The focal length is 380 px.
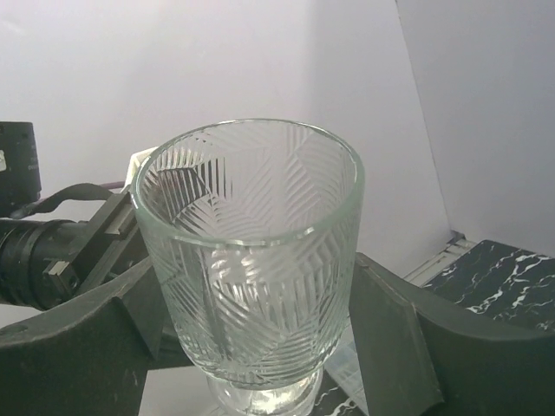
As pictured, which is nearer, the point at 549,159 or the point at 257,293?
the point at 257,293

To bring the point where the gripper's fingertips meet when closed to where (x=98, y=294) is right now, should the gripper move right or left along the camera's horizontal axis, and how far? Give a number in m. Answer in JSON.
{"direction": "left", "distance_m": 0.034}

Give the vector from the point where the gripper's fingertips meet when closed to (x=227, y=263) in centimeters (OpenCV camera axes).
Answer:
(0.2, -0.6, -6.0)

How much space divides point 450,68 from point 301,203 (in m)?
0.685

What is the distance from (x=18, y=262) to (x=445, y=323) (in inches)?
8.62

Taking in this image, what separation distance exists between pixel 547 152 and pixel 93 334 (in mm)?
725

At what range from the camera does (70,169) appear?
20.82 inches

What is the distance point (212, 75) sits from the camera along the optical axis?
592mm

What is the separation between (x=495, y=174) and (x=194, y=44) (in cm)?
58.7

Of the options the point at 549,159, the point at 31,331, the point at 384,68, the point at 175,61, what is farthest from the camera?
the point at 384,68

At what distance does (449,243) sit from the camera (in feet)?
2.924

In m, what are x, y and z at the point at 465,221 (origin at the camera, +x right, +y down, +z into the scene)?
(0.415, 0.030, 0.846)

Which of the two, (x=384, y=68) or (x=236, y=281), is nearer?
(x=236, y=281)

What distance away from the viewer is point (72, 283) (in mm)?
185

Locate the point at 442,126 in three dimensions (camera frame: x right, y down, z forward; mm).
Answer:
(333, -166, 772)

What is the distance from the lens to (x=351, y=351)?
24.37 inches

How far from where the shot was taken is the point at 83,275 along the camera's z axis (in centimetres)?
19.2

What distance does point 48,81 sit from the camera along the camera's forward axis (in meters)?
0.500

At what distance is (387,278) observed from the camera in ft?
0.362

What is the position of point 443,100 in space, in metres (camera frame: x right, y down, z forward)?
(0.321, -0.207, 0.739)

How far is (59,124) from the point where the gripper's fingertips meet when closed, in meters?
0.488

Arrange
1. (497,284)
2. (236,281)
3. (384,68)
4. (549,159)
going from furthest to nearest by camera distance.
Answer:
(384,68)
(497,284)
(549,159)
(236,281)

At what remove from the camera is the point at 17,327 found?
7.8 cm

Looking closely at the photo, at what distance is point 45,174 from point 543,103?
74.7cm

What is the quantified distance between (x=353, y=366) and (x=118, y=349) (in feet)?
1.854

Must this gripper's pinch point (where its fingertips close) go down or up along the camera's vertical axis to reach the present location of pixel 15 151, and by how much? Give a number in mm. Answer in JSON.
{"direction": "up", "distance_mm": 53}

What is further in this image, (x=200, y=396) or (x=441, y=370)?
(x=200, y=396)
